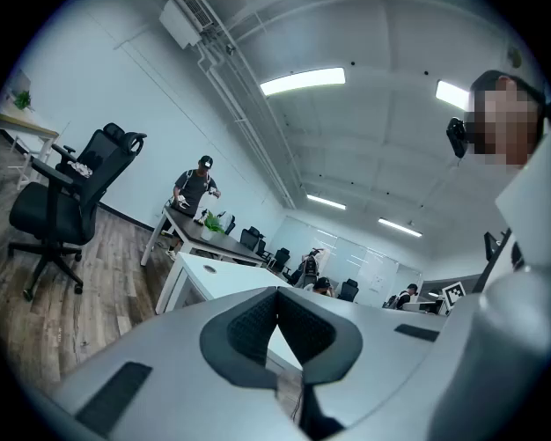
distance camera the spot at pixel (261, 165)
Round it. 149 in
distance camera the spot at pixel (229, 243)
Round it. 58 in
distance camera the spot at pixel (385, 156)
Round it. 89 in
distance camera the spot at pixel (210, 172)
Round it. 104 in
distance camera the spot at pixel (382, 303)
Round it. 109 in
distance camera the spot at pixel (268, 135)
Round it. 119 in
